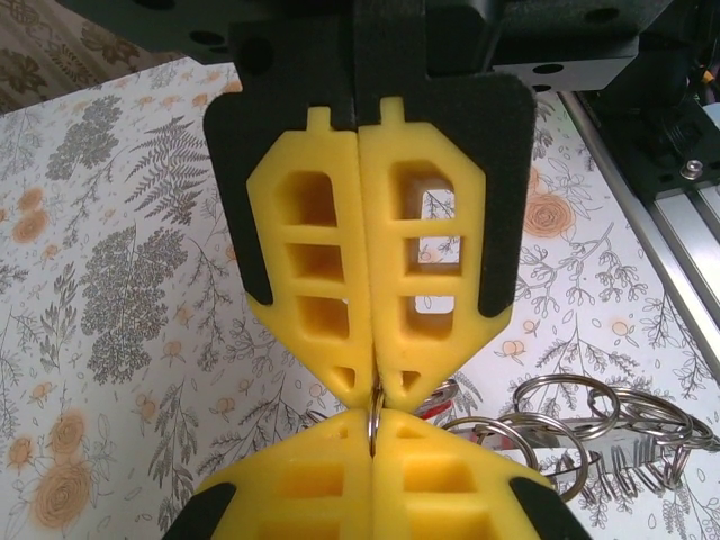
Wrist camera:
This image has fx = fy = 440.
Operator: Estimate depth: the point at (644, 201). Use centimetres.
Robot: about 31.4 centimeters
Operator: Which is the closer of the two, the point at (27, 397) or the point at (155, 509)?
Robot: the point at (155, 509)
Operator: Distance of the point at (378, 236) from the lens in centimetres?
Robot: about 7.7 centimeters
